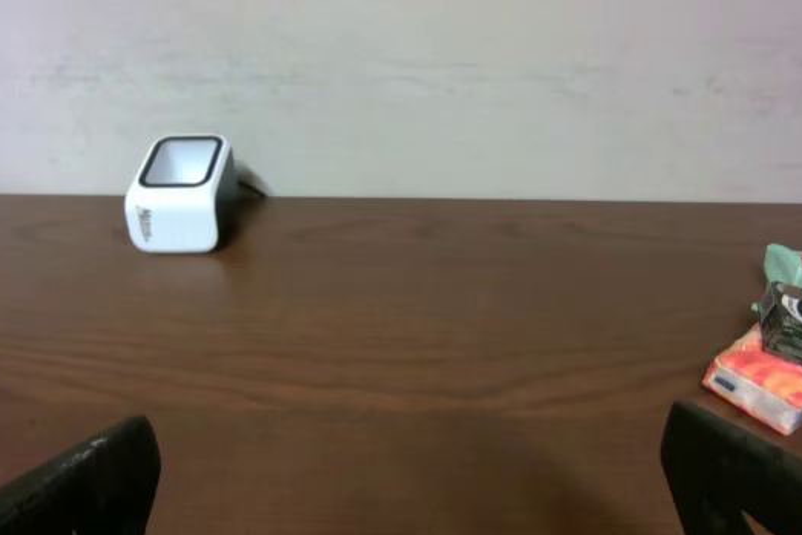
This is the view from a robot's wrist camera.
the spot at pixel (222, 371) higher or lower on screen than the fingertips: higher
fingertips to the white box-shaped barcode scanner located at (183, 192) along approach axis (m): 0.384
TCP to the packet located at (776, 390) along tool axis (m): 0.172
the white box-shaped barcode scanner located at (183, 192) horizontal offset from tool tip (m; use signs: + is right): -0.206
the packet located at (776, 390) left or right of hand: right
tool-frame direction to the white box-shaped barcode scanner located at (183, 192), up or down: down
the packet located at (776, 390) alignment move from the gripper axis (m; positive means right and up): 0.228, -0.117
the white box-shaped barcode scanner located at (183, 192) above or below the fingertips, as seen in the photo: above
